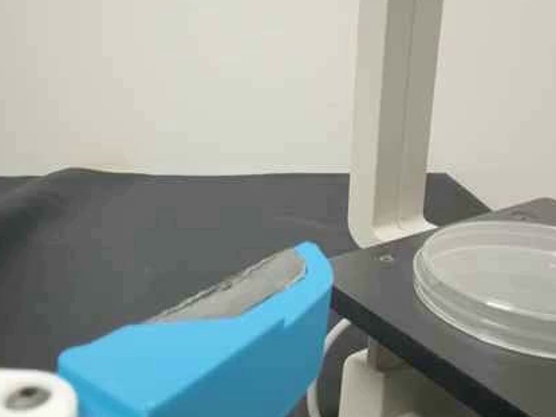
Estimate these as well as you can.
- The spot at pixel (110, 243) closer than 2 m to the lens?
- Yes.
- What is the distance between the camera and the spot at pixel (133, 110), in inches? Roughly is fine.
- The depth is 38 in.
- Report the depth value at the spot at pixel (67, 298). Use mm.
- Depth: 607 mm.
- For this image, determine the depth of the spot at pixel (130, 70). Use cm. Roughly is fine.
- Estimated at 95 cm.
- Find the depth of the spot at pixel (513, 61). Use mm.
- 945 mm from the camera.
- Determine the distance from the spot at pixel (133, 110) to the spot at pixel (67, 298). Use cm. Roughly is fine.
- Around 45 cm, point to point.
